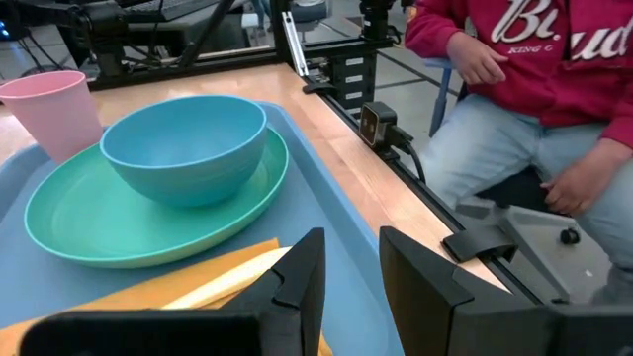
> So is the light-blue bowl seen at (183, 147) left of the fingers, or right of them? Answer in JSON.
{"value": "left"}
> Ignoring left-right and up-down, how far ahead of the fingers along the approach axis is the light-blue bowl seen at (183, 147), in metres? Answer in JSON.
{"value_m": 0.261}
